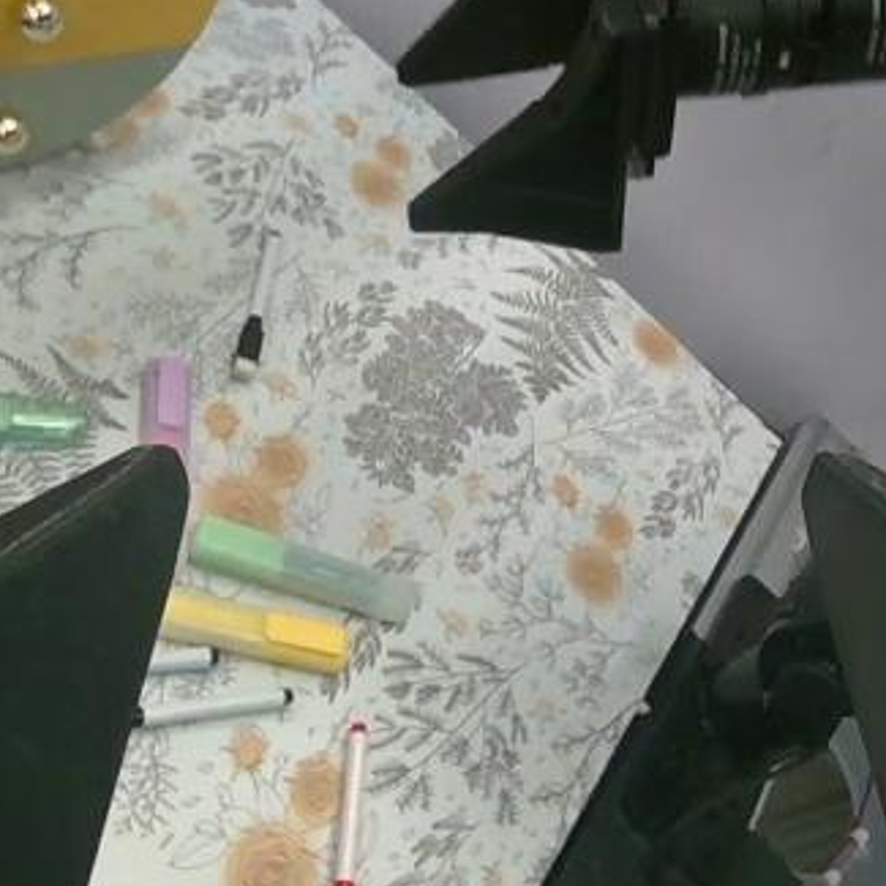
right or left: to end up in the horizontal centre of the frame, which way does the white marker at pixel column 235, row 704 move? right
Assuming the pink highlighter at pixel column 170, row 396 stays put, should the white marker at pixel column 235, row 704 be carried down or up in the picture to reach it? up
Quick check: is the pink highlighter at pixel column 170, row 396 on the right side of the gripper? No.
